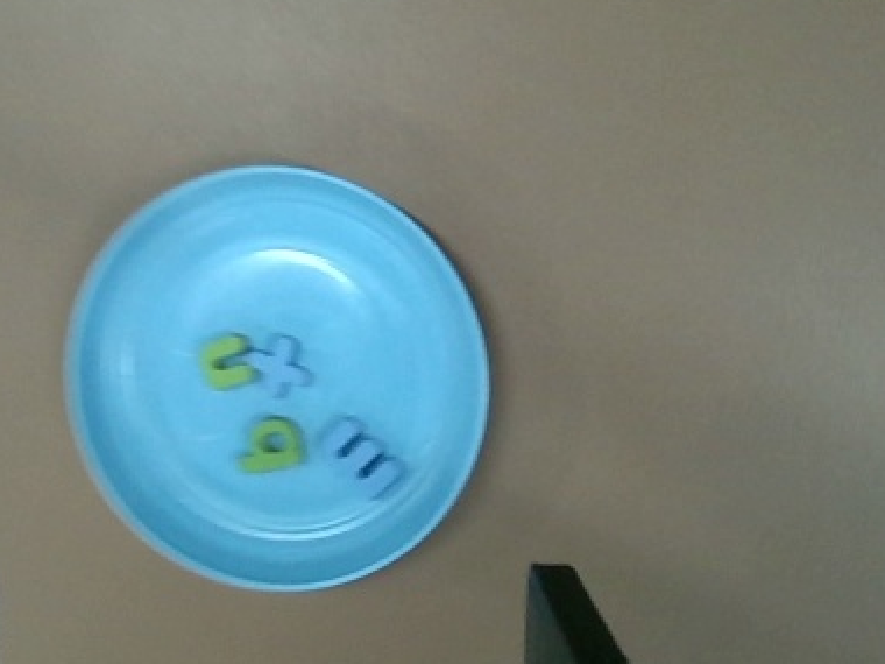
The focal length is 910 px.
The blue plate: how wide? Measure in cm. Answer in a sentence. The blue plate measures 20.0 cm across.
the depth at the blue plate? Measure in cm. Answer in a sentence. Along the camera's viewing axis, the blue plate is 43.6 cm out.
